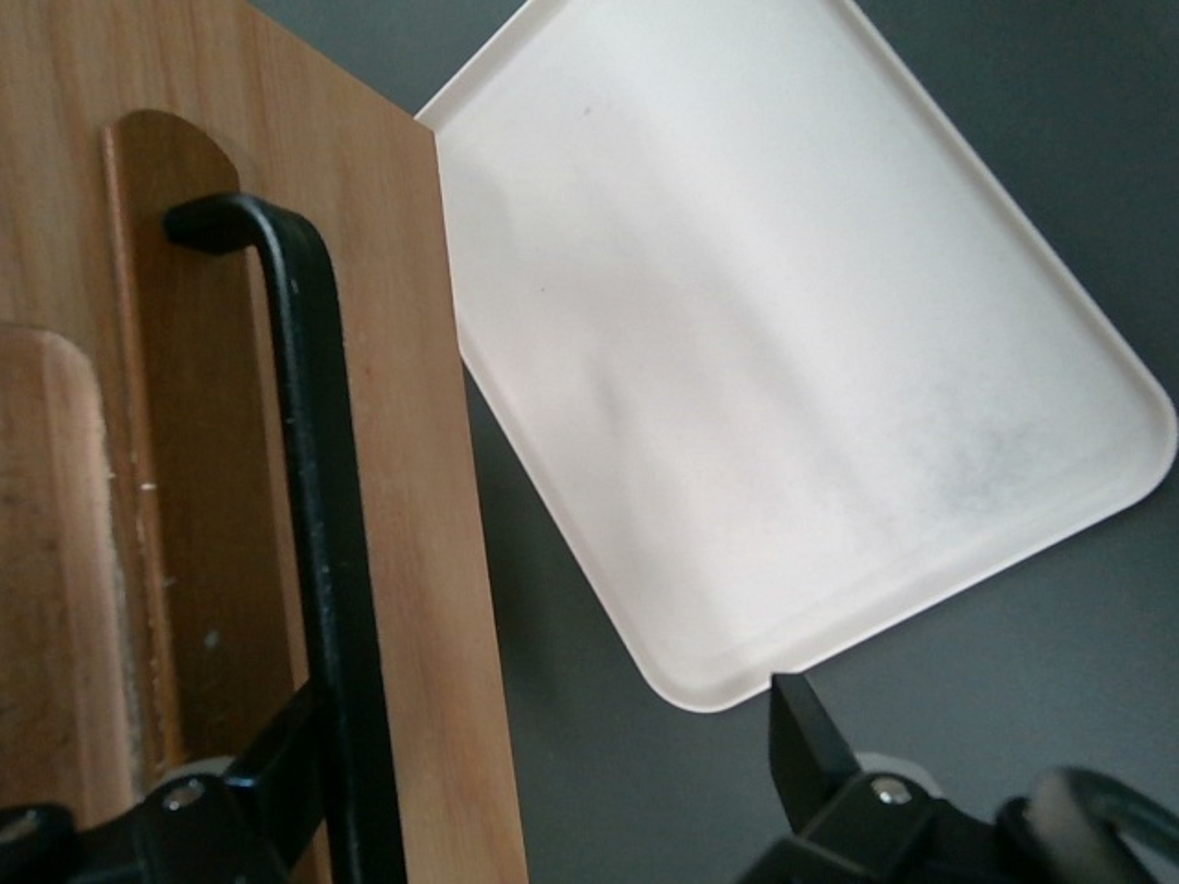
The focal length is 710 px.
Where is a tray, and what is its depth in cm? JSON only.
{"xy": [774, 350], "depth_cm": 35.8}
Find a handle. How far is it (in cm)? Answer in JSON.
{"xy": [323, 535], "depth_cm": 13.1}
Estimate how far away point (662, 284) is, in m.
0.380
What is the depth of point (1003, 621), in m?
0.322
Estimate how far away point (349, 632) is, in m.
0.132
